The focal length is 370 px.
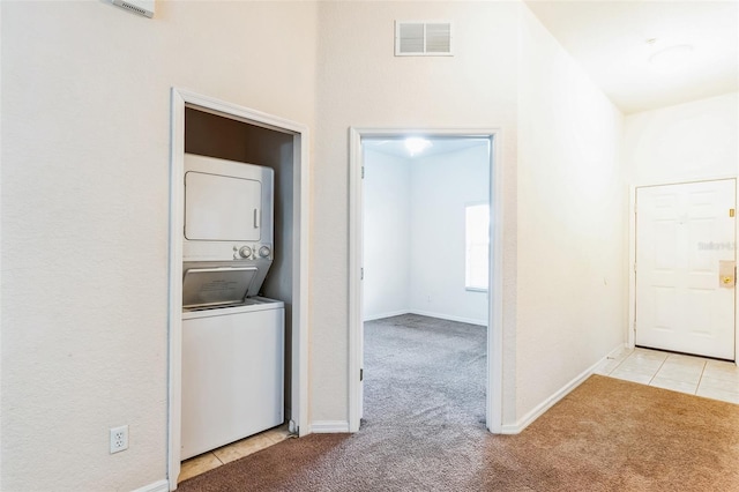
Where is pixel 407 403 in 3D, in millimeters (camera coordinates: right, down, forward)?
(302, 1270, 3012)

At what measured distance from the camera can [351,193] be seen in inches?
99.3

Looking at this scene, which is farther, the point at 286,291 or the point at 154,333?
the point at 286,291

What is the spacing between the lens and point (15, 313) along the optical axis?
1512 millimetres

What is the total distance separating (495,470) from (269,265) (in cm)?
187

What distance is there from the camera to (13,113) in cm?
150

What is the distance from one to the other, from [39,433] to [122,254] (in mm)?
801

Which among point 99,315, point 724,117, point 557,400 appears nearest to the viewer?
point 99,315

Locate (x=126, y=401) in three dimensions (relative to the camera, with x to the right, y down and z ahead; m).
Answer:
(-1.16, 0.74, 1.79)

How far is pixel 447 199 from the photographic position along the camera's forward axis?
262 inches

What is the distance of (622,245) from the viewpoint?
4.77 meters

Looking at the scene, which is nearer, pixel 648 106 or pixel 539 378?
pixel 539 378

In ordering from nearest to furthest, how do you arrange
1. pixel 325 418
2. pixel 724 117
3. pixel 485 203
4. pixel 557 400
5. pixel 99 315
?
pixel 99 315 < pixel 325 418 < pixel 557 400 < pixel 724 117 < pixel 485 203

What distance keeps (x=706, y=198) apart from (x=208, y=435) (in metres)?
5.45

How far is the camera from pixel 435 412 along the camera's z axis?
285 cm

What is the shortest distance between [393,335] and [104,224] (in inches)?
165

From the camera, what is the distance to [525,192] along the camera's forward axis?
2.66m

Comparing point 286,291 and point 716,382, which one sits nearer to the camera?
point 286,291

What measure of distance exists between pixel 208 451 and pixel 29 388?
3.49 ft

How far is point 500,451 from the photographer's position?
231 cm

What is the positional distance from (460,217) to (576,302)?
10.5 ft

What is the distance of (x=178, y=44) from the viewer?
1.93 m

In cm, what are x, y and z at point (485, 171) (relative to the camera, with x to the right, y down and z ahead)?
(192, -123, 618)
